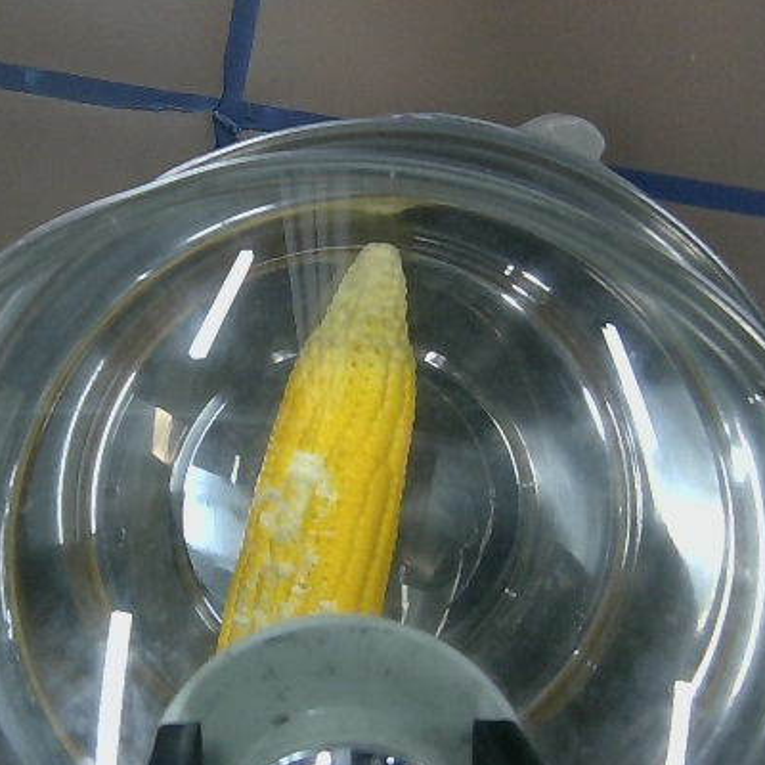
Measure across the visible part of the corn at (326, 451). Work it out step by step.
Actual size ≈ 4.3 cm
Opposite edges: (270, 437), (403, 471)
Size in pixels = √((403 − 270)² + (471 − 437)²) = 137 px
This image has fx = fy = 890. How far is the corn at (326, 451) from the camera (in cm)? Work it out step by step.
Distance from the camera = focal length × actual size ÷ size in pixels = 890 × 4.3 ÷ 137 = 27.9 cm
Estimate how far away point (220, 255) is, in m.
0.201
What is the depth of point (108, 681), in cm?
24.8
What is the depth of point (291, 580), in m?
0.276
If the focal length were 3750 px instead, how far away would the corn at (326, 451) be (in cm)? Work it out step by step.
Distance from the camera = focal length × actual size ÷ size in pixels = 3750 × 4.3 ÷ 137 = 117.7 cm
